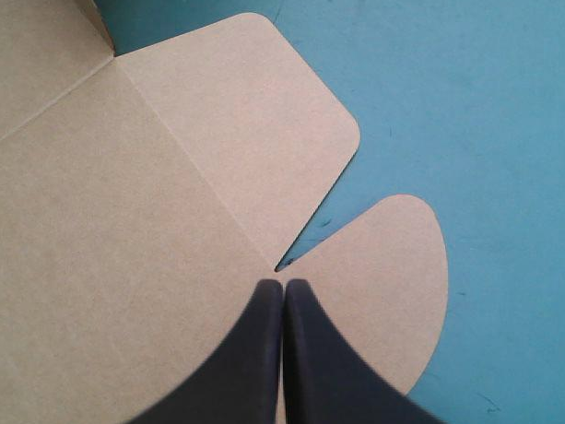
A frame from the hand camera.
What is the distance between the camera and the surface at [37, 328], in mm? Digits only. 251
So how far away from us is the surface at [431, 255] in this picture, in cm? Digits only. 27.5
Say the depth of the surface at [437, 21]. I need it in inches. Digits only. 11.8
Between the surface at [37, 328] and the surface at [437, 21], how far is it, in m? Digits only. 0.306
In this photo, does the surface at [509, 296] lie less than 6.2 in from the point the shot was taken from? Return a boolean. False
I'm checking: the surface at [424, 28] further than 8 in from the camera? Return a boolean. True
